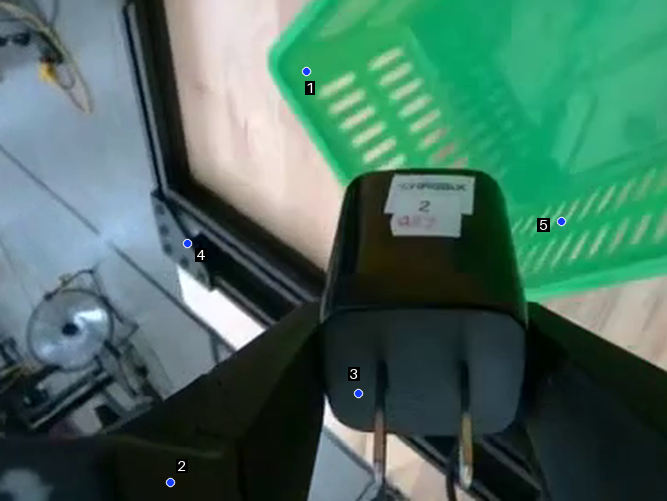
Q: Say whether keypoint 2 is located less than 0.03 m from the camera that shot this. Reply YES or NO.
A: NO
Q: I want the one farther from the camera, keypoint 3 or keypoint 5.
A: keypoint 5
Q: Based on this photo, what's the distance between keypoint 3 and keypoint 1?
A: 0.141 m
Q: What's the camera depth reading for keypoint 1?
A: 0.208 m
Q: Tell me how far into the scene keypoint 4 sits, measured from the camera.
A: 0.446 m
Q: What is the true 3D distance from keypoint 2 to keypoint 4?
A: 0.413 m
